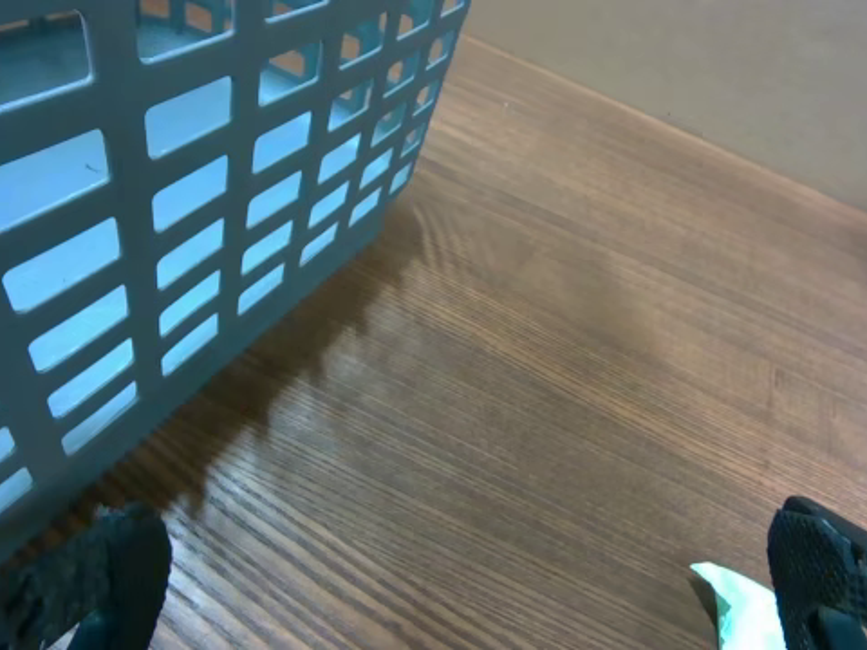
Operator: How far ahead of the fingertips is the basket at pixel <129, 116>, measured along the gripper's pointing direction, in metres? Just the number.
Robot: 0.056
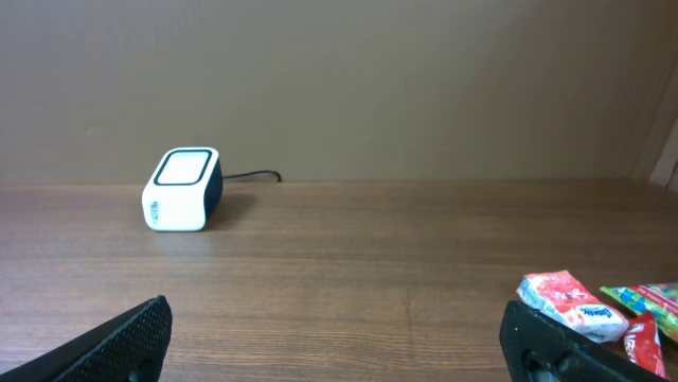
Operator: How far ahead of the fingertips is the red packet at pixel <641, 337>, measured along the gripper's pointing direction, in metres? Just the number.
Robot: 0.139
